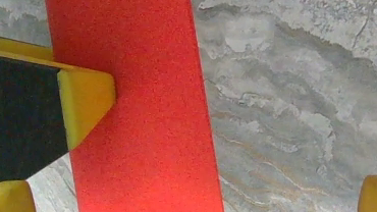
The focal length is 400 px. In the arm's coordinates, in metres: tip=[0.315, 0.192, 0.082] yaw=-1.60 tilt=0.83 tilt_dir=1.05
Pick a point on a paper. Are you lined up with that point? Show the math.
Paper: pixel (134, 139)
Spot straight below the gripper: (326, 133)
Offset right in the image ~ -0.099 m
Offset up in the image ~ -0.020 m
Image right, in the arm's axes = (cos(yaw), sin(yaw)) = (cos(-1.60), sin(-1.60)) = (-0.029, -1.000)
Image up, in the arm's axes = (-sin(yaw), cos(yaw)) = (1.000, -0.029)
Move = offset right * image right + offset up * image up = -0.099 * (-0.029, -1.000) + (-0.020) * (1.000, -0.029) = (-0.017, 0.100) m
Goal = tip + move = (0.315, 0.192) + (-0.017, 0.100) = (0.298, 0.292) m
Length of the move = sqrt((-0.017)**2 + 0.100**2) = 0.101 m
Lined up (within 0.02 m)? 0.101 >= 0.02, so no
